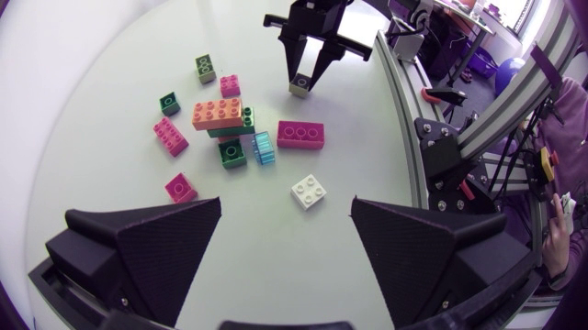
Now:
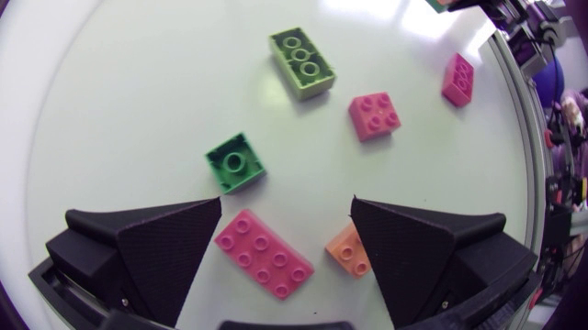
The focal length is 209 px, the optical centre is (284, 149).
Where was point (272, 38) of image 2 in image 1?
[196, 59]
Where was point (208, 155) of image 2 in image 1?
[160, 99]
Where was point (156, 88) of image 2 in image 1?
[148, 82]
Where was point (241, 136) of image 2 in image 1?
[173, 93]
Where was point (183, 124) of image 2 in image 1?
[155, 95]
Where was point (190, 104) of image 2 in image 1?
[160, 88]
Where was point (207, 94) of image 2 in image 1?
[168, 84]
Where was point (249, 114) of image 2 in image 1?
[181, 90]
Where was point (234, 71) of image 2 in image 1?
[181, 75]
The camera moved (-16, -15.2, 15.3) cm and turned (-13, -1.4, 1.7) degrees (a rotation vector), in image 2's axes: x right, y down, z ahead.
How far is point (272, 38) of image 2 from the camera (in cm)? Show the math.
In image 1: (196, 59)
Lens distortion: too large to triangulate
Depth ≈ 16.1 cm
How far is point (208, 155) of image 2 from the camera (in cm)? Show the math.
In image 1: (160, 99)
Lens distortion: too large to triangulate
Depth ≈ 13.5 cm
